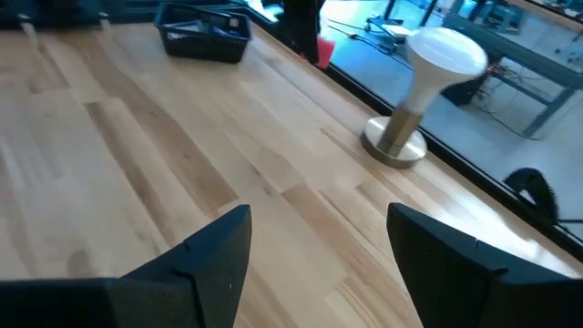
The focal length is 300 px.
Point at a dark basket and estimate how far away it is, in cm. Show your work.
Position in the image: (187, 44)
Endpoints: (155, 27), (247, 40)
Size in pixels = √((247 − 155)² + (40 − 27)²) = 93 px
Physical size ≈ 14.6 cm
Distance from the camera = focal length × physical size ÷ size in pixels = 300 × 14.6 ÷ 93 = 47.1 cm
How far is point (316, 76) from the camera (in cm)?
58.2
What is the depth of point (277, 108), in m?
0.474
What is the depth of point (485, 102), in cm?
261.8
